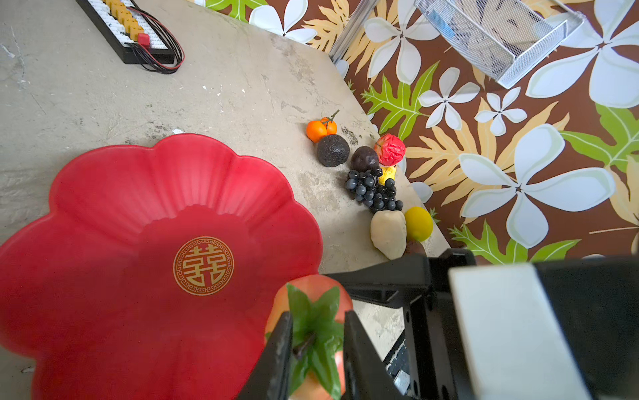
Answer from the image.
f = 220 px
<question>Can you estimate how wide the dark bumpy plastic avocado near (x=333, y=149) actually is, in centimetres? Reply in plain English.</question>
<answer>That'd be about 6.2 cm.</answer>
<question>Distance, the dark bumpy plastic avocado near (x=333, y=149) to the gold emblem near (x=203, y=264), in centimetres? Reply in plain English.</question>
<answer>roughly 27.3 cm</answer>
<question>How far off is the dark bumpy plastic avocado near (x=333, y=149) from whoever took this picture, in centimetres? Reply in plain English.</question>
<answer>Depth: 41.1 cm.</answer>
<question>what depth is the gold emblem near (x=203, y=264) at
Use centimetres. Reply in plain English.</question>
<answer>Approximately 24.3 cm.</answer>
